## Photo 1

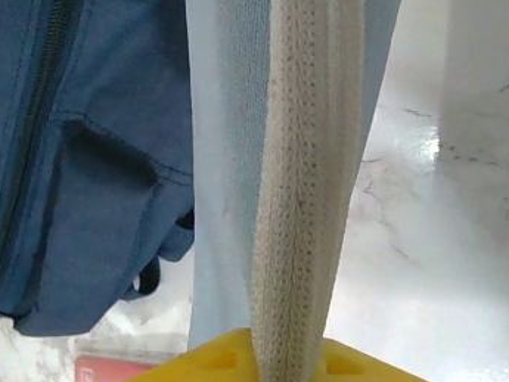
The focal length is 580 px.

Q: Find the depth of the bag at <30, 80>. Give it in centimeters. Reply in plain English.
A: The range from the camera to the bag at <30, 80> is 20.4 cm.
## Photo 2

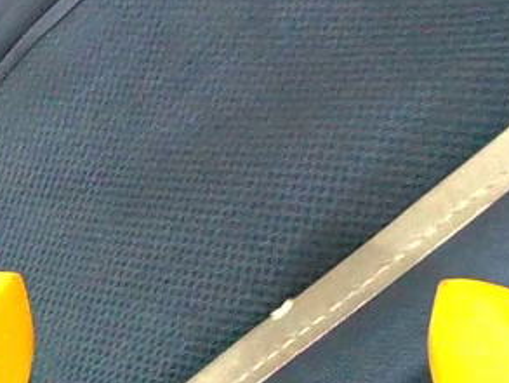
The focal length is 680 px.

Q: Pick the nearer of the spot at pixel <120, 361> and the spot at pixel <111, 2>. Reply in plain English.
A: In the depth comparison of the spot at pixel <120, 361> and the spot at pixel <111, 2>, the closer one is the spot at pixel <120, 361>.
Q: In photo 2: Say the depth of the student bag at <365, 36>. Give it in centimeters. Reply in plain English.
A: The scene depth at the student bag at <365, 36> is 13.5 cm.
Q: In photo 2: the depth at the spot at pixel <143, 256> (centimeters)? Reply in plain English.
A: The distance from the camera to the spot at pixel <143, 256> is 14.2 cm.
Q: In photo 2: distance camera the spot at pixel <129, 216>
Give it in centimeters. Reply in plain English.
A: The spot at pixel <129, 216> has a depth from the camera of 14.5 cm.
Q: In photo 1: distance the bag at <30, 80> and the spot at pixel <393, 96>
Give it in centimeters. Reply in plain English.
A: From the bag at <30, 80> to the spot at pixel <393, 96> it is 12.5 cm.
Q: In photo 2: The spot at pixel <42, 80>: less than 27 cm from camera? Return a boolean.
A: true
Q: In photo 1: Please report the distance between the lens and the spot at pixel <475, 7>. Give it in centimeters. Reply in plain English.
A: The range from the camera to the spot at pixel <475, 7> is 15.1 cm.
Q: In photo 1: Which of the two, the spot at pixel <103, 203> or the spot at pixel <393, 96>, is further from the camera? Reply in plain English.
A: Between the spot at pixel <103, 203> and the spot at pixel <393, 96>, the one lying at greater depth is the spot at pixel <103, 203>.
